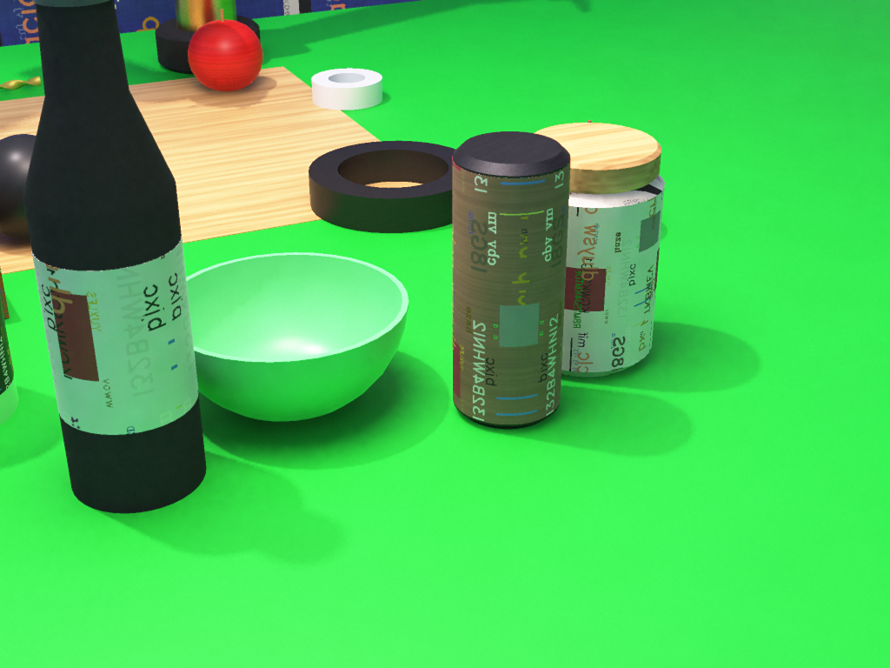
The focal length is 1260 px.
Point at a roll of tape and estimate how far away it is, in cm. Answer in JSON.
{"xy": [380, 202], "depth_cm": 81.2}
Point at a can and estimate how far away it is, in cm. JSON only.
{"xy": [508, 277], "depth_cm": 56.5}
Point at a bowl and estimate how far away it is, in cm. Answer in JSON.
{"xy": [290, 325], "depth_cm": 66.9}
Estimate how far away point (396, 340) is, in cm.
59.9
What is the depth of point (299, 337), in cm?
66.7
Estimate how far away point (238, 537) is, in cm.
53.0
